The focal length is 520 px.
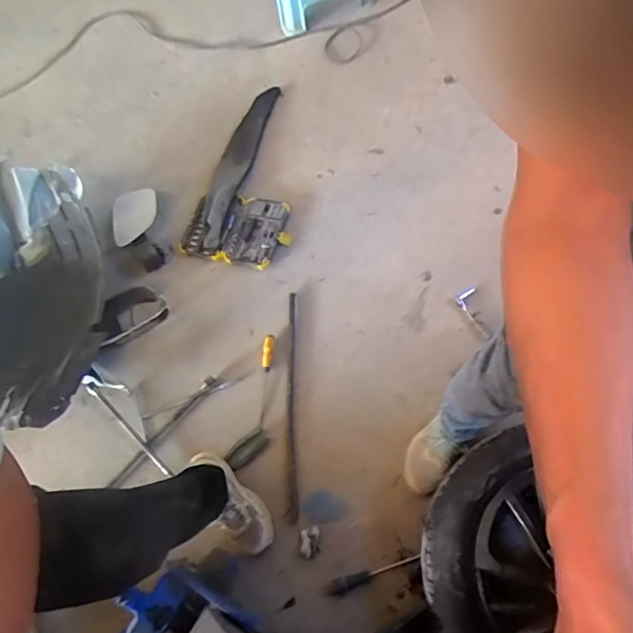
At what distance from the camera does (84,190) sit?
1714mm

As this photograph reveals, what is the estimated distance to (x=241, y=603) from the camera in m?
1.133

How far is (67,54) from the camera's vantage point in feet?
6.693

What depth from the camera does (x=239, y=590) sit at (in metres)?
1.191

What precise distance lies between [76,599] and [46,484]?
2.297 feet

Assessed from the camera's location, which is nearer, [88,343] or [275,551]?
[275,551]

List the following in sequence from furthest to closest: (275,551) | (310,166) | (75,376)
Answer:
(310,166), (75,376), (275,551)

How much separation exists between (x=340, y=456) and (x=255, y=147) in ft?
3.607

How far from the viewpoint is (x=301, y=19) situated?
7.124ft

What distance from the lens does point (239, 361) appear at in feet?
4.868

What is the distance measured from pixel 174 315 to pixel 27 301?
0.429 metres

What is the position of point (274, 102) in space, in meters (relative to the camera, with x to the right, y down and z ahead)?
(-0.155, -0.788, 1.898)

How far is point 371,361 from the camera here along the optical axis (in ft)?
4.727

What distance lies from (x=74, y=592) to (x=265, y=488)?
1.921 feet

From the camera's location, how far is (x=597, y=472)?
30.8 centimetres

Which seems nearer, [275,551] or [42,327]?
[275,551]

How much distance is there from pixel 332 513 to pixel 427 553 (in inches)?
11.18

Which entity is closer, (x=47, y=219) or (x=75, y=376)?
(x=75, y=376)

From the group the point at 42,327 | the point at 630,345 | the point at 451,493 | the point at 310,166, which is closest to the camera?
the point at 630,345

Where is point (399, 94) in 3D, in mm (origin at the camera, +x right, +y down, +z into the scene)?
(300, -805, 1872)

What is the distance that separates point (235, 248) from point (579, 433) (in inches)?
55.29

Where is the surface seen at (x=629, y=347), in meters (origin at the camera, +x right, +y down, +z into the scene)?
(0.206, 0.020, 0.339)

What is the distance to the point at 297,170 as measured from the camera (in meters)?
1.759
